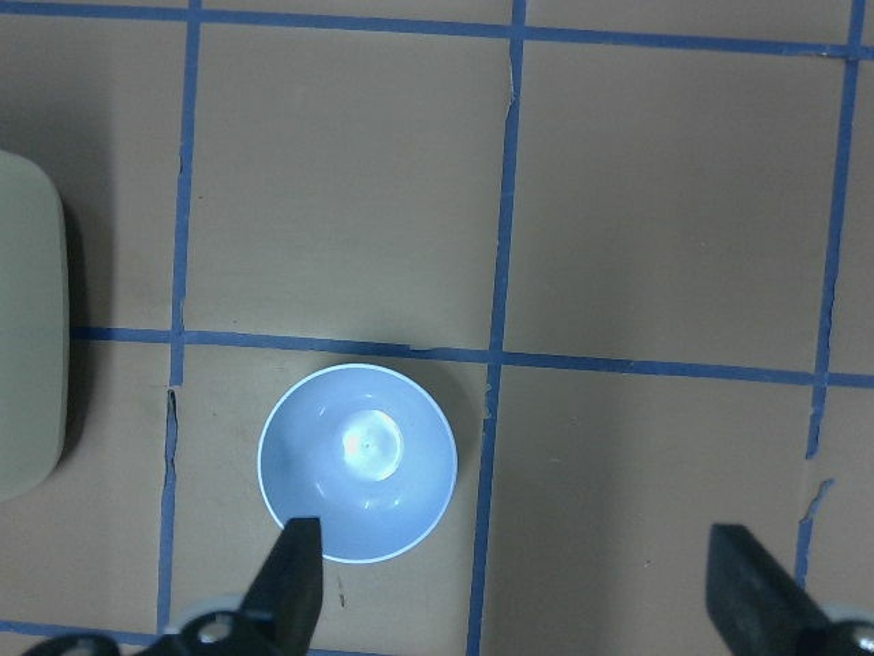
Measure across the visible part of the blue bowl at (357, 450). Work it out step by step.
True span ≈ 13.6 cm
Opposite edges: (276, 404), (440, 519)
Span in pixels = √((440 − 276)² + (519 − 404)²) = 200 px
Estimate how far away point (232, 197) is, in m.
0.478
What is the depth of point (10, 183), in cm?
42.3
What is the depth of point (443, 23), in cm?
46.7
